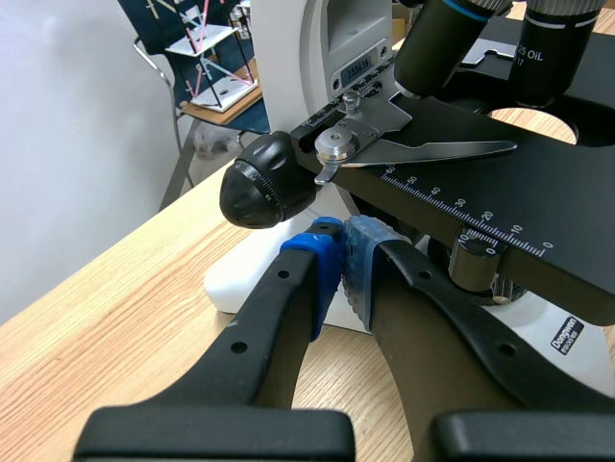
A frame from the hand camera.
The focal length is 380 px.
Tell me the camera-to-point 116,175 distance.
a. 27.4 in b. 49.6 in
b
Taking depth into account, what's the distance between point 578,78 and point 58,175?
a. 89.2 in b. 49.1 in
b
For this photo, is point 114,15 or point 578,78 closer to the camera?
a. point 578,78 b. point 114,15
a
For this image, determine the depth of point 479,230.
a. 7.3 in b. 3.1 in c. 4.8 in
c
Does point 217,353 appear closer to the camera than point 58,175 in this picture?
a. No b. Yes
b
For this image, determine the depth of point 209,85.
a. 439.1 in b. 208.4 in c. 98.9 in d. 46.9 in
d
